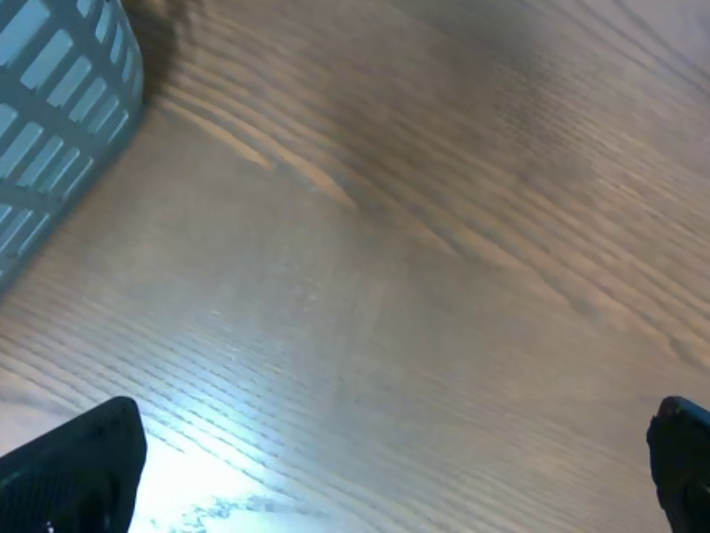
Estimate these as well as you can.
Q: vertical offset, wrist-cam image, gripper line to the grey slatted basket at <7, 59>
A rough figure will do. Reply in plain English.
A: Measured in the wrist cam image, the grey slatted basket at <7, 59>'s vertical distance from the end effector's aim line is 0.05 metres up.
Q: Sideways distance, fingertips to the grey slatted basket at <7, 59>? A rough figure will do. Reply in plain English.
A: Taken left-right from the claw, the grey slatted basket at <7, 59> is located 0.13 metres to the left.
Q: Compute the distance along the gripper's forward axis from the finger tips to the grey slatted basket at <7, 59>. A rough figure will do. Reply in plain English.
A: The axial distance from the jaws to the grey slatted basket at <7, 59> is 0.11 metres.
